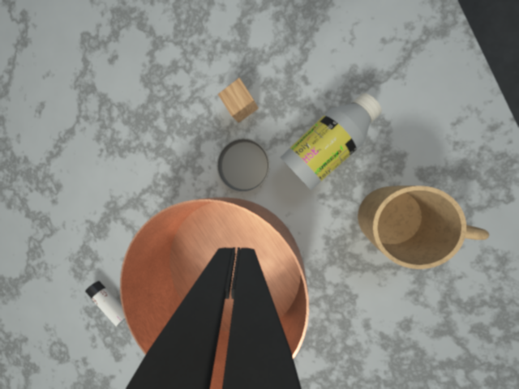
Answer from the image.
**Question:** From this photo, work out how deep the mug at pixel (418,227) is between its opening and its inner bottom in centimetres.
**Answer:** 6

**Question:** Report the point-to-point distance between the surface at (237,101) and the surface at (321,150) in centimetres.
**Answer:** 11

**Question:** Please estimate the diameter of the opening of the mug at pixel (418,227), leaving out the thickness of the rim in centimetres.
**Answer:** 7

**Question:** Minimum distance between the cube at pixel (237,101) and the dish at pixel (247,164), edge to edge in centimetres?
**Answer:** 2

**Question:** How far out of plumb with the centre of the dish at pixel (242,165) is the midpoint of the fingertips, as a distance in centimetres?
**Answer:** 7

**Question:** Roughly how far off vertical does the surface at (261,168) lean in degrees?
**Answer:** 90

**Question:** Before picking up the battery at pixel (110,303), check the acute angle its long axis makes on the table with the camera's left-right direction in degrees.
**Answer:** 43

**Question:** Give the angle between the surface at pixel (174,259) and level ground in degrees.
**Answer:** 0

